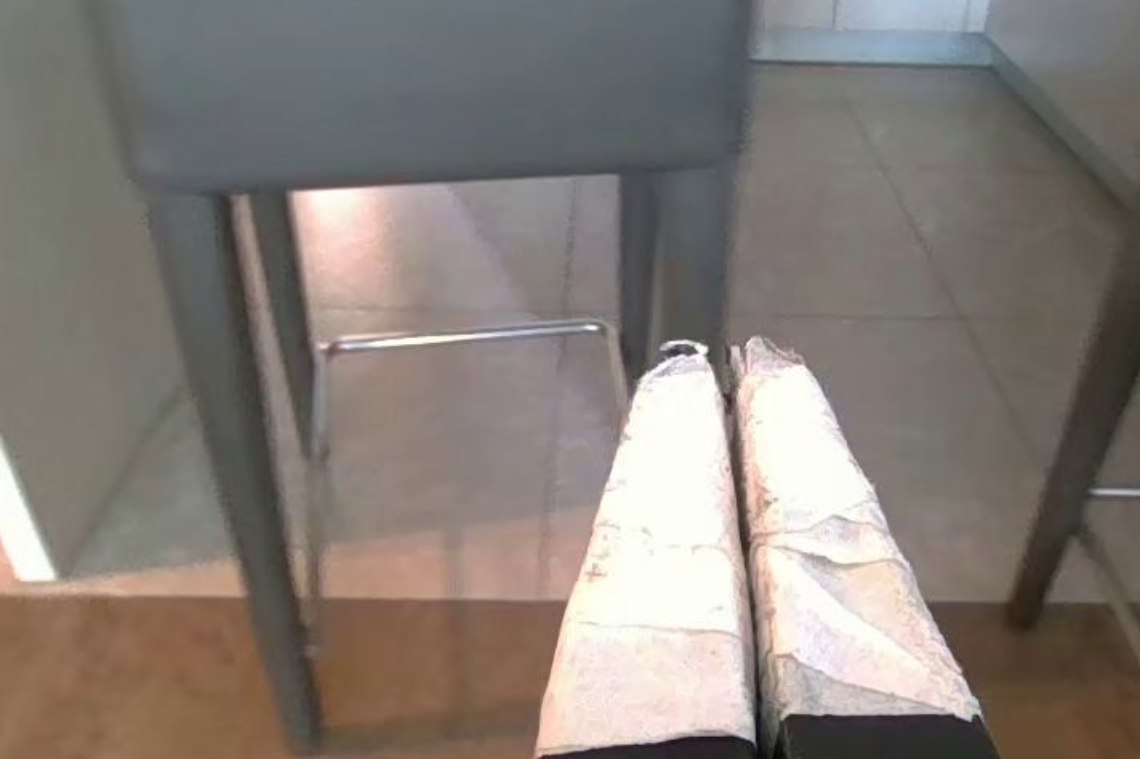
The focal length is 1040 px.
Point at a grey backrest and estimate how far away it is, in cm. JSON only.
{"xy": [396, 16], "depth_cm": 55.6}
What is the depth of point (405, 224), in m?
1.737
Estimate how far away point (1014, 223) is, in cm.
179.5
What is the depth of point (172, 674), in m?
0.968
